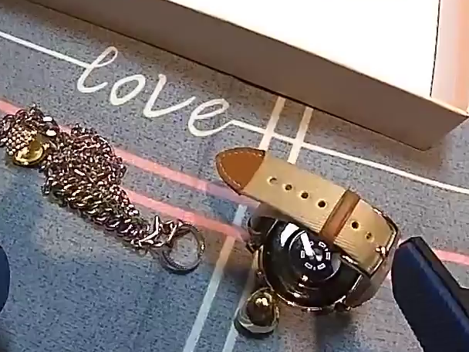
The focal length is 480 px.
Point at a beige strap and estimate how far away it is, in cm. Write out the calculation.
Position in the image: (336, 214)
Opposite edges: (293, 220), (320, 176)
Apparent size = sqrt((320 - 293)^2 + (220 - 176)^2) = 52 px
True size ≈ 1.5 cm
Depth = focal length * true size / apparent size = 480 * 1.5 / 52 = 13.8 cm
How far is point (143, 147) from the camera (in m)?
0.188
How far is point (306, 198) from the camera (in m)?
0.133
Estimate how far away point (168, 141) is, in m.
0.191
